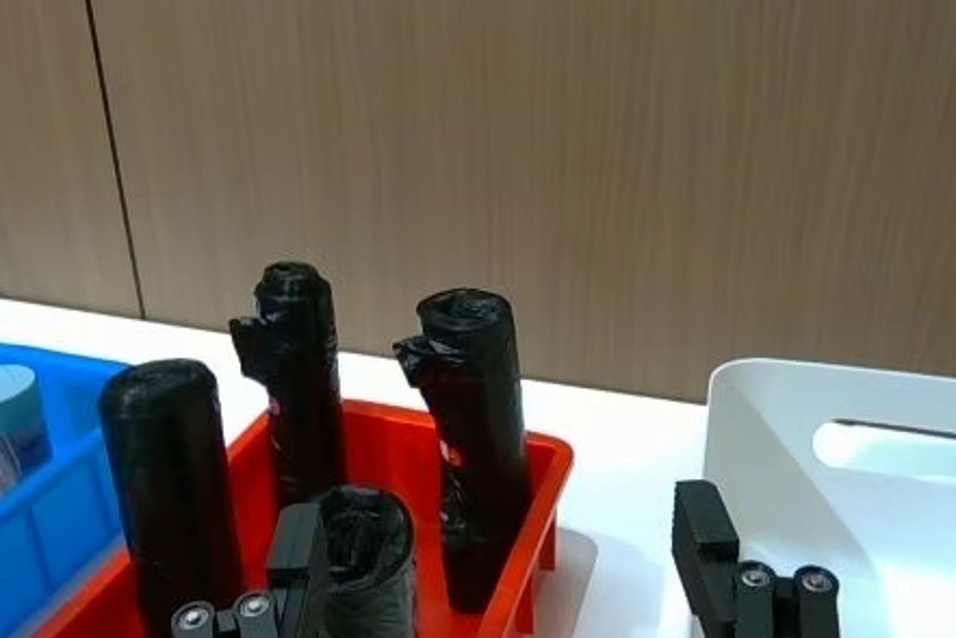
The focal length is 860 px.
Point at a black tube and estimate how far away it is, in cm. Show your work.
Pixel: (163, 424)
Edges: (126, 544), (235, 528)
Apparent size = sqrt((235 - 126)^2 + (544 - 528)^2) = 110 px
True size: about 4.3 cm
Distance from the camera = focal length * true size / apparent size = 860 * 4.3 / 110 = 33.6 cm
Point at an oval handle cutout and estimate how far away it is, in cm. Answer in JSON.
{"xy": [939, 456], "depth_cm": 43.5}
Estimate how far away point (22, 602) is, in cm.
42.4
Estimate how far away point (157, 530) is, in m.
0.338
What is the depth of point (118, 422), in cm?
32.5
